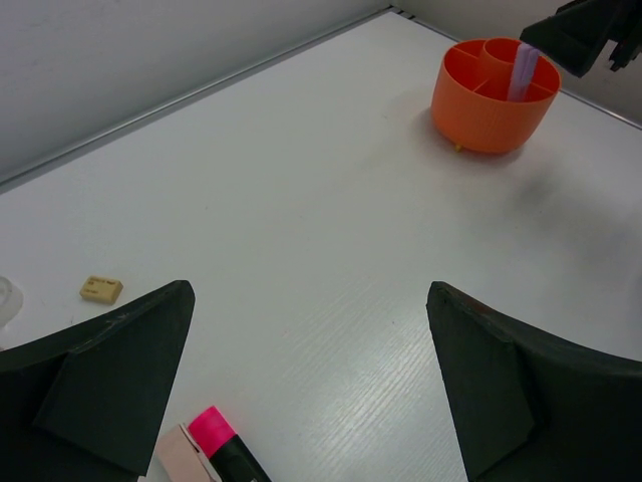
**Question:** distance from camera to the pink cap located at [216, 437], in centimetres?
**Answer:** The depth is 30.9 centimetres.

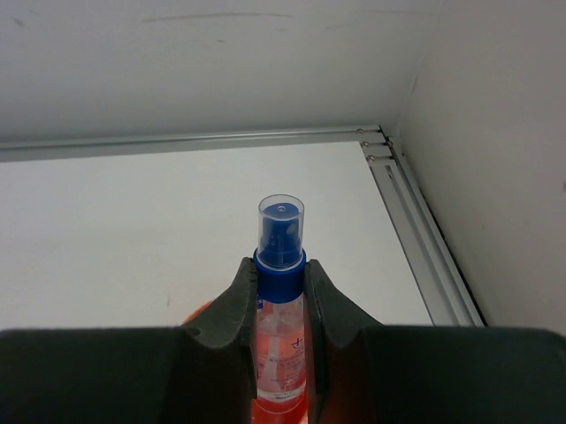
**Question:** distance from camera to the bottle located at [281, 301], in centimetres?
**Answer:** The depth is 13.6 centimetres.

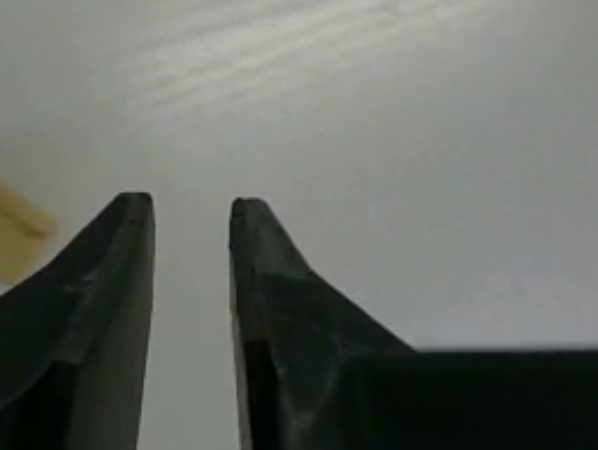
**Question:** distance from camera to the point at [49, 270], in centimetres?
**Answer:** The depth is 10.7 centimetres.

